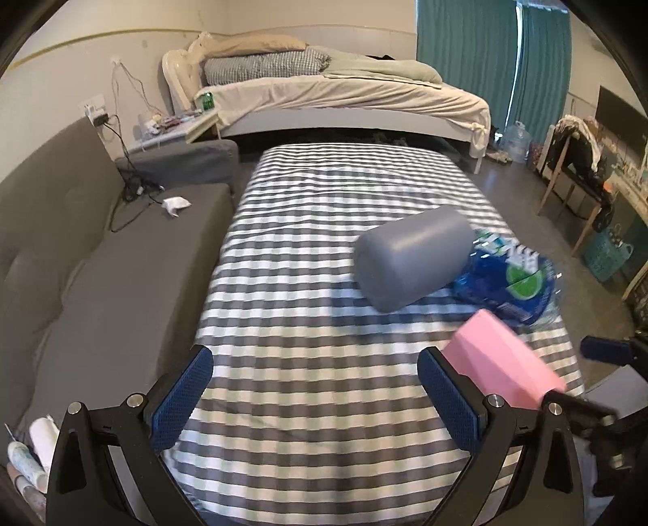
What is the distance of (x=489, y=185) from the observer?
1375 mm

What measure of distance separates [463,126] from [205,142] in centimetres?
153.9

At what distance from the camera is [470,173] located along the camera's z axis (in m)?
1.471

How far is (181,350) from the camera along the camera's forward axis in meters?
0.475

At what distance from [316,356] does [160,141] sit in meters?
1.184

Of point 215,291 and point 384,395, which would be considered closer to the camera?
point 384,395

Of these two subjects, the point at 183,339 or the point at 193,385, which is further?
the point at 183,339

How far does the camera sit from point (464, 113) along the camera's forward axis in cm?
112.9

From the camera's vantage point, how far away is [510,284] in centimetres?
16.2

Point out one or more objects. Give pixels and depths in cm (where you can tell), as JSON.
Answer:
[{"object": "blue plastic bottle", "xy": [510, 278], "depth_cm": 16.2}, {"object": "bed", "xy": [344, 101], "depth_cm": 121.2}, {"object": "grey cup", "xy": [412, 263], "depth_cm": 16.9}, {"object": "grey sofa", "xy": [81, 283]}]

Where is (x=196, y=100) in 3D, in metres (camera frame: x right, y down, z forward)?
(-0.739, -1.104, 1.145)

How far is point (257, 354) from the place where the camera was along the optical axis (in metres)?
0.188

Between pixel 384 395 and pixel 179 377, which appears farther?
pixel 384 395

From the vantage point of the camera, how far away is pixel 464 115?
1.144 m

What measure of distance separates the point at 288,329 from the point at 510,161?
114.07 inches

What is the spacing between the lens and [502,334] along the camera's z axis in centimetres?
13.2

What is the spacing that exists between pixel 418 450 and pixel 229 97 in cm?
169.8

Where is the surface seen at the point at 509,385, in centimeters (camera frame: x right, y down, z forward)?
(12.3, 6.9, 11.0)
